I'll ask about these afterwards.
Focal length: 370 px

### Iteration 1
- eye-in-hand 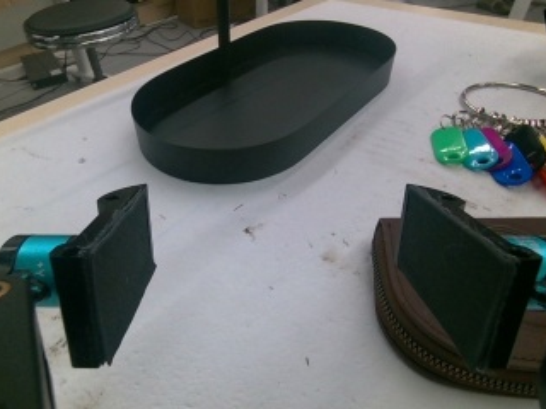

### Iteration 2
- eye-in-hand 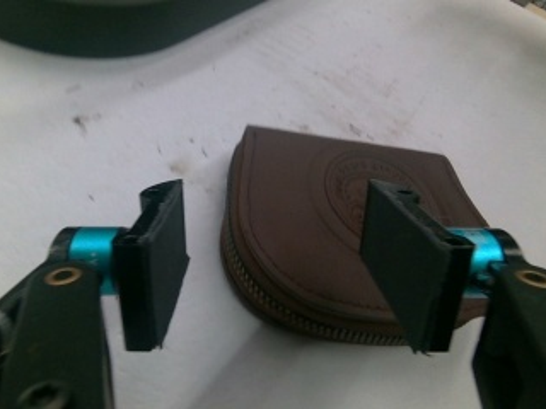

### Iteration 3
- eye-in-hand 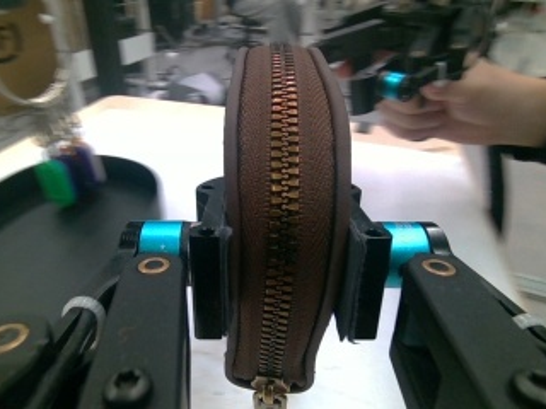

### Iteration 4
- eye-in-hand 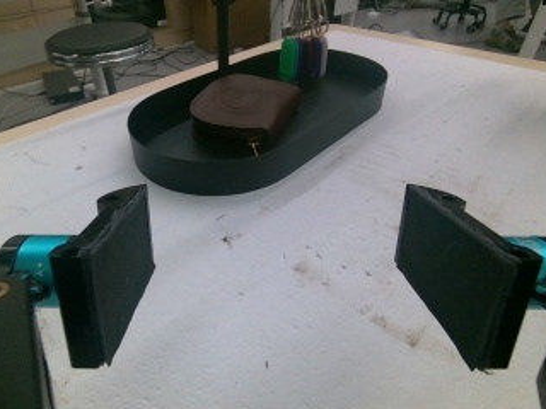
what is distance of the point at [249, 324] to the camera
roughly 0.192 metres

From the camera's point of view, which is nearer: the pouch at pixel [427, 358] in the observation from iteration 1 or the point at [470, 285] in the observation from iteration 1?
the point at [470, 285] in the observation from iteration 1

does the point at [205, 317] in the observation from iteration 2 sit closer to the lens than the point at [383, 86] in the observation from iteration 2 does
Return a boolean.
true

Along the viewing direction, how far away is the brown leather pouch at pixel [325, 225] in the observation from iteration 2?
roughly 0.138 metres

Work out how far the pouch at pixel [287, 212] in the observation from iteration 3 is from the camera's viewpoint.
roughly 0.081 metres

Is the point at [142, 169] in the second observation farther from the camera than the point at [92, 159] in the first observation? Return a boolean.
false

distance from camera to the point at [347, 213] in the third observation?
roughly 0.084 metres

